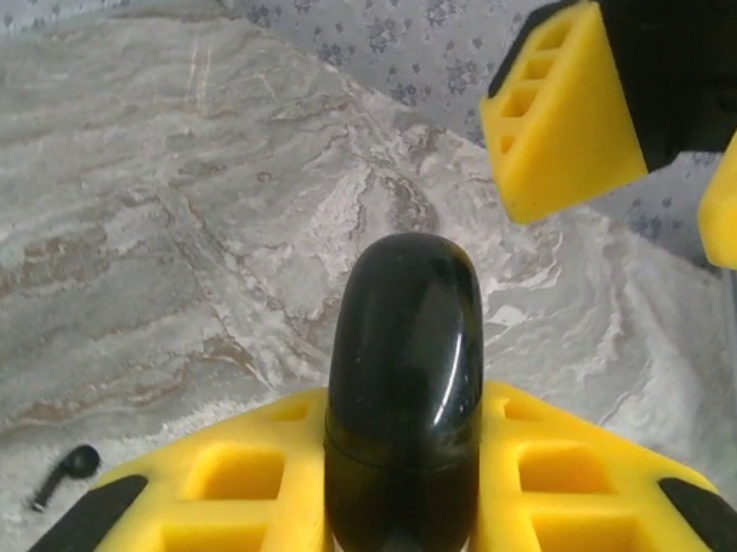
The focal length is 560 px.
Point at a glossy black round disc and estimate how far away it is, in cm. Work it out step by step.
Pixel: (402, 366)
Endpoints: (327, 389), (482, 396)
Size in the image = sqrt((482 - 327)**2 + (396 - 389)**2) = 155 px
Actual size ~ 1.9 cm
Distance from the camera = focal length * actual size / size in the image = 560 * 1.9 / 155 = 6.9 cm
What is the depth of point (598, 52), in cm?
15.5
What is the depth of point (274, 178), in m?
0.485
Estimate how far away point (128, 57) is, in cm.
54.7
